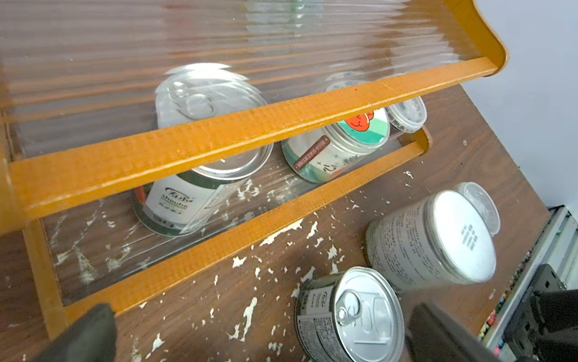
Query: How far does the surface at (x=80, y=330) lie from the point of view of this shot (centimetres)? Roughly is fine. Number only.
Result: 8
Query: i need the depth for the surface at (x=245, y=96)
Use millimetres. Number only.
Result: 182
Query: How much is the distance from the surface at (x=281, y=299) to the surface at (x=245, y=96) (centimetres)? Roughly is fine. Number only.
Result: 20
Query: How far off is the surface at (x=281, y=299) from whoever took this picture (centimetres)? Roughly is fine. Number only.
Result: 31
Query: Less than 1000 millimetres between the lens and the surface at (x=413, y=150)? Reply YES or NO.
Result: YES
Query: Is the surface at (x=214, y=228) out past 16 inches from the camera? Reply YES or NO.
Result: NO
